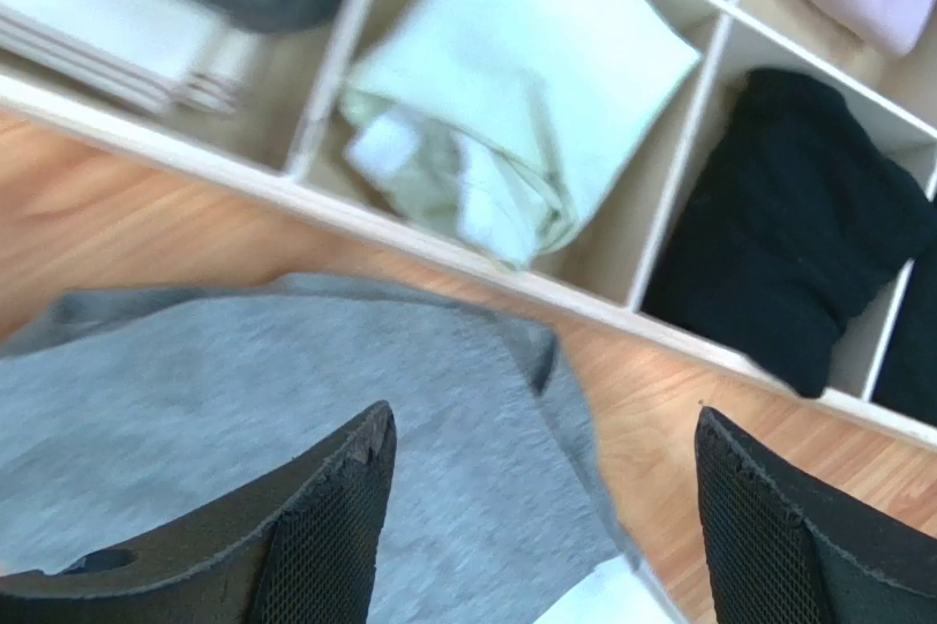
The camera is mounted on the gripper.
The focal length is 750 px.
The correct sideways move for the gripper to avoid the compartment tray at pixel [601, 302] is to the left.
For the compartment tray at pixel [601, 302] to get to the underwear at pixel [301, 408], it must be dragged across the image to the left.
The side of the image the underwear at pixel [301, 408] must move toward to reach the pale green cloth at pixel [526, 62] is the right.
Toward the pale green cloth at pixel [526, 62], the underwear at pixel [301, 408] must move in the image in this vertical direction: up.
